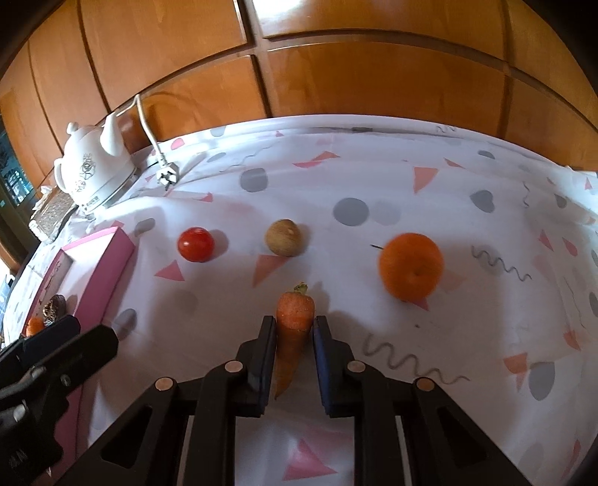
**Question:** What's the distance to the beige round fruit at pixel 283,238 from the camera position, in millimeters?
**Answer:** 158 mm

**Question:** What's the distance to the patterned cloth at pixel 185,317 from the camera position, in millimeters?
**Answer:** 144 mm

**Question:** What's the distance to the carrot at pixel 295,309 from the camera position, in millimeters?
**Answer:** 117 mm

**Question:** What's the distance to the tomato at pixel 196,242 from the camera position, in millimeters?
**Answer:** 165 mm

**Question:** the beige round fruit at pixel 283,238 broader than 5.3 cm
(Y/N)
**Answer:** N

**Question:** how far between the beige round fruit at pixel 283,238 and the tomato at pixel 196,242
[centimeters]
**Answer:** 6.8 cm

